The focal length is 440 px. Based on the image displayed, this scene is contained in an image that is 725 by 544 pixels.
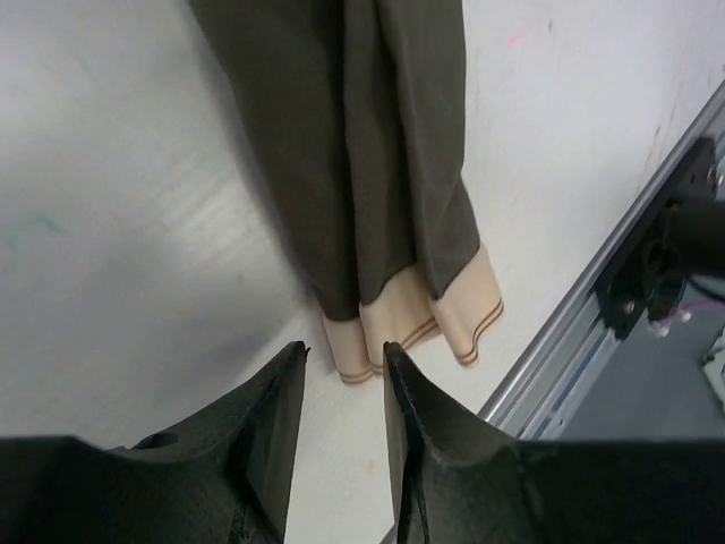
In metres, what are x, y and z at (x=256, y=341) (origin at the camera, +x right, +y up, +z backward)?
(-0.044, -0.026, -0.173)

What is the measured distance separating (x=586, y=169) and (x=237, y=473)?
0.299 m

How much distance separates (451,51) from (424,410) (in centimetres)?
13.4

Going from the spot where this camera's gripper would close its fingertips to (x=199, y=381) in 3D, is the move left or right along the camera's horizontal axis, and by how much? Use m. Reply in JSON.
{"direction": "left", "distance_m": 0.055}

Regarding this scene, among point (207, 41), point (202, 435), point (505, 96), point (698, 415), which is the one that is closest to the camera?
point (202, 435)

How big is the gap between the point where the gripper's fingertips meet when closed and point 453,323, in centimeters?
5.0

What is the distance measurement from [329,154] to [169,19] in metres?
0.062

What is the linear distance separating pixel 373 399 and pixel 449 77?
0.485 ft

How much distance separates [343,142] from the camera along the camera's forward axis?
153 mm

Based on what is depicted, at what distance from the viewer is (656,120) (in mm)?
343

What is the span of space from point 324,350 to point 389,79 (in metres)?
0.112

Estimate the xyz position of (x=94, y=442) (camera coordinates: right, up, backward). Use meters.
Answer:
(-0.091, -0.055, -0.144)

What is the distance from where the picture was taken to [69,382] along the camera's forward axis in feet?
0.448

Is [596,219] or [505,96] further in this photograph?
[596,219]

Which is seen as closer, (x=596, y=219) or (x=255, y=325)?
(x=255, y=325)

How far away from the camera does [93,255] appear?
0.134 m

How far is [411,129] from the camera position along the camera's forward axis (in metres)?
0.147

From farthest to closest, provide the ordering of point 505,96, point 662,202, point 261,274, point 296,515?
point 662,202 → point 505,96 → point 296,515 → point 261,274

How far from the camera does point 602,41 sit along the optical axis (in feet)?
0.904

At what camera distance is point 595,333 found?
1.129ft

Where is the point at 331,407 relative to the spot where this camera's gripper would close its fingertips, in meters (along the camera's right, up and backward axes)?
(-0.010, -0.036, -0.055)

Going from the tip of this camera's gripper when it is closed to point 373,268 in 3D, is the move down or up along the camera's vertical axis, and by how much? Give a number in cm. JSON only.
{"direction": "up", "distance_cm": 2.7}

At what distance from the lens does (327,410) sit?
0.202 metres

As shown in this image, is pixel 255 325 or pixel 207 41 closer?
pixel 207 41

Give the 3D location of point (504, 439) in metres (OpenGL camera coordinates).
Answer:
(0.023, -0.027, -0.073)

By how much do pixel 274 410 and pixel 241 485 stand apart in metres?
0.024

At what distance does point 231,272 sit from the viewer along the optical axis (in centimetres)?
16.1
